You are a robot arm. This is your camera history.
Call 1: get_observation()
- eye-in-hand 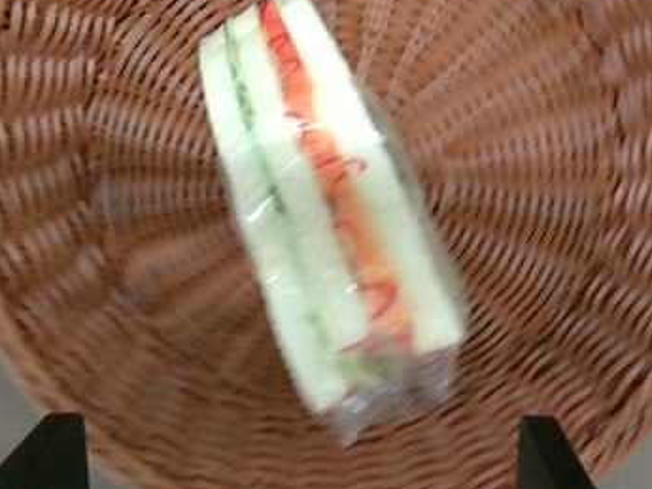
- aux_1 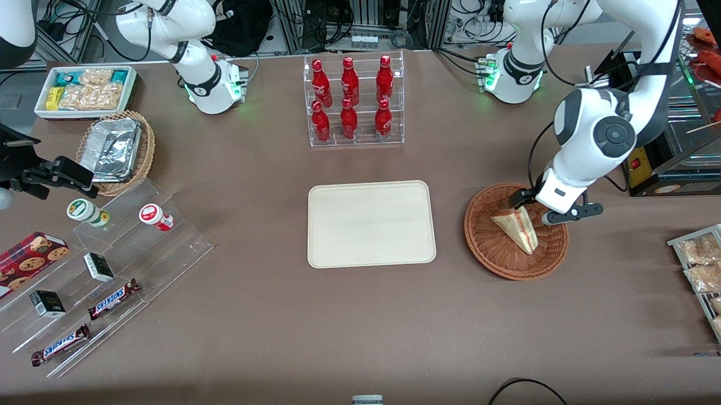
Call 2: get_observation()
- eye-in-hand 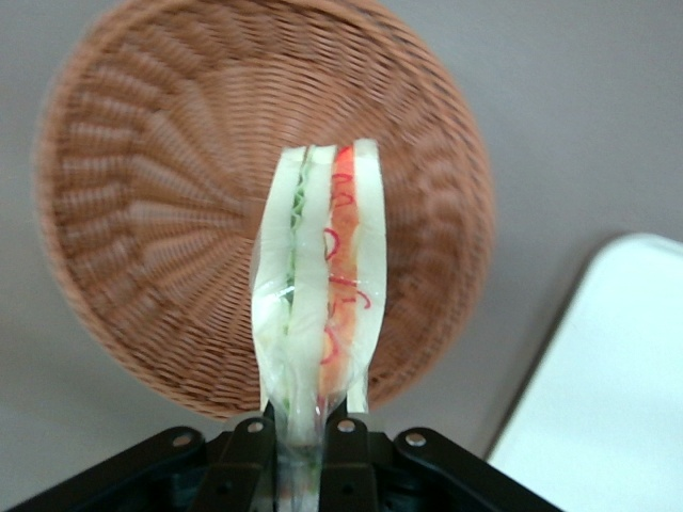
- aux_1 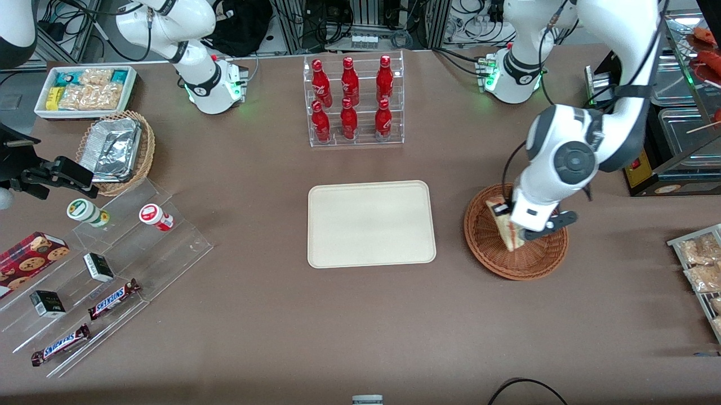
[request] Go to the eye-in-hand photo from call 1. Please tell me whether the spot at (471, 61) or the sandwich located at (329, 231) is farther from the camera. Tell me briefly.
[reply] Farther: the spot at (471, 61)
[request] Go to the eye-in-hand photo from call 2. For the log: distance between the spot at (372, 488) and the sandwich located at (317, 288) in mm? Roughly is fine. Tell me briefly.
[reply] Approximately 80 mm.
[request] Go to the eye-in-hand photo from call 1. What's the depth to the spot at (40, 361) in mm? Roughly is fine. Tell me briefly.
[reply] Maybe 289 mm.
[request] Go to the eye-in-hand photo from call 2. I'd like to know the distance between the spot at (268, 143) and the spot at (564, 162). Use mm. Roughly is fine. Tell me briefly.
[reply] It's about 204 mm.
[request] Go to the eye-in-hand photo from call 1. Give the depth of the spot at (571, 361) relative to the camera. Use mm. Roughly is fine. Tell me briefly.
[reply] Approximately 302 mm.
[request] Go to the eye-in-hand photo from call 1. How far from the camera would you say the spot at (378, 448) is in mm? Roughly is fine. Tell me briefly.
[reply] It's 321 mm away.
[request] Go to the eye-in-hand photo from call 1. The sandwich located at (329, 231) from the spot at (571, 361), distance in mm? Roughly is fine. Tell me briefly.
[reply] Around 143 mm, point to point.
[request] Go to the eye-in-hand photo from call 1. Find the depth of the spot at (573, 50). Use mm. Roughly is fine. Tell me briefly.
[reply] 281 mm, roughly.
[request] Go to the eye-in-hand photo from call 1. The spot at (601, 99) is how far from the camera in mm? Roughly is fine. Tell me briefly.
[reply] Estimated at 285 mm.
